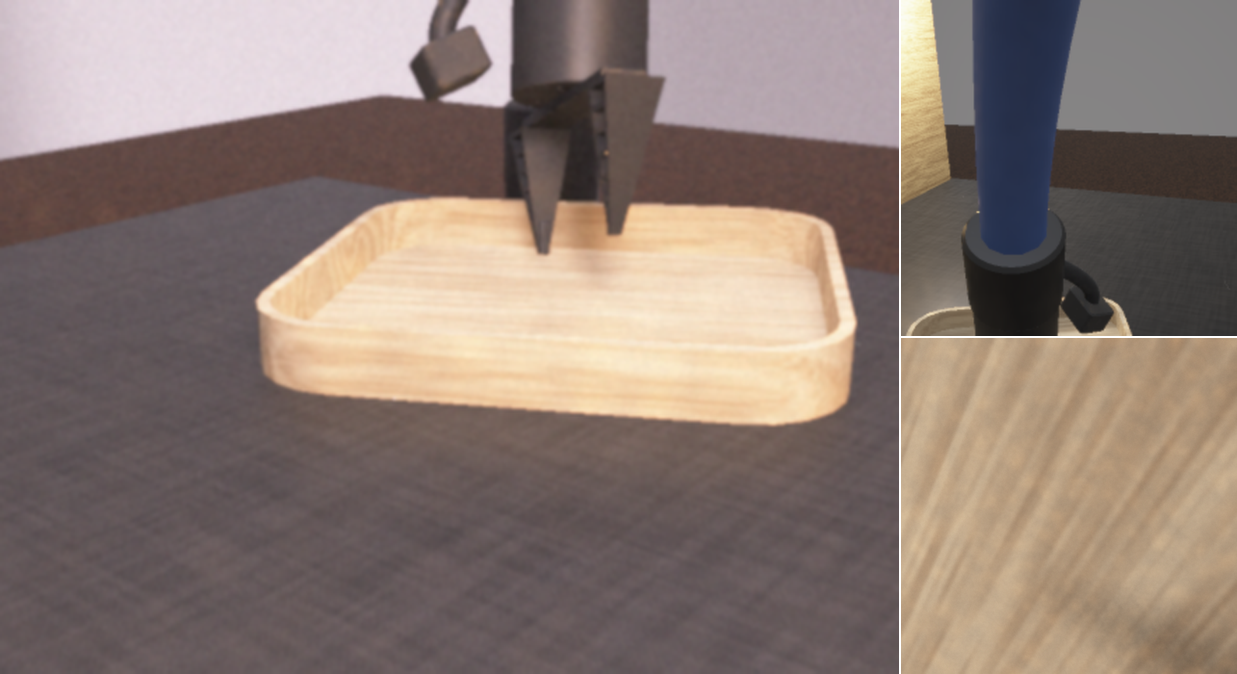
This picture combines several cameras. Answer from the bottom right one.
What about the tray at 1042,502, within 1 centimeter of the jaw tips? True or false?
false

